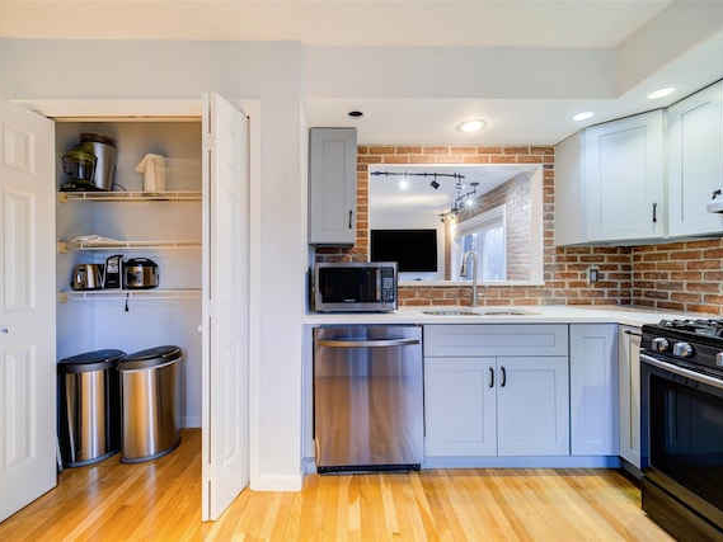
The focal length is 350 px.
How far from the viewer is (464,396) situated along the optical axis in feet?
6.69

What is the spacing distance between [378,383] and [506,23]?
6.64ft

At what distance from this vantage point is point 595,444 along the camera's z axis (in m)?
2.03

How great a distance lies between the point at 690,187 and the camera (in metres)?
1.96

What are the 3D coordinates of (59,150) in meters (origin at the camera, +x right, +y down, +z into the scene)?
(-2.00, -0.80, 2.33)

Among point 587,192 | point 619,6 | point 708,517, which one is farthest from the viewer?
point 587,192

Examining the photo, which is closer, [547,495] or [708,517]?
[708,517]

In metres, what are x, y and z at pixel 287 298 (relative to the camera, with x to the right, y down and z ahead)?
(-0.41, 0.15, 1.93)

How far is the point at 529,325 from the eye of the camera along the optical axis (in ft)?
6.68

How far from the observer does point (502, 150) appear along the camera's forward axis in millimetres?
2695

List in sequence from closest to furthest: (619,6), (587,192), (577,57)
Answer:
(619,6), (577,57), (587,192)

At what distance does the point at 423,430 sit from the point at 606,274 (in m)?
1.87

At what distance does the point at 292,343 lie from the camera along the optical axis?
1.93m

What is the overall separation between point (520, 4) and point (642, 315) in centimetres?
187

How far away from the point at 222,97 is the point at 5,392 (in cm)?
181

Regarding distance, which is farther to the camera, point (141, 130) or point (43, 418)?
point (141, 130)

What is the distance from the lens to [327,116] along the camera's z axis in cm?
220

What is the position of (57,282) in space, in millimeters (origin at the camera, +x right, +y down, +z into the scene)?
(-1963, 75, 2270)

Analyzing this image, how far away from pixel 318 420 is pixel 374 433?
33 centimetres

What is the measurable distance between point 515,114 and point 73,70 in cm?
254

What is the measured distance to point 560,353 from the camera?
2.04 m

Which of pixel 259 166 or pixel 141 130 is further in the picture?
pixel 141 130

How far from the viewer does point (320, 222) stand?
2.32m
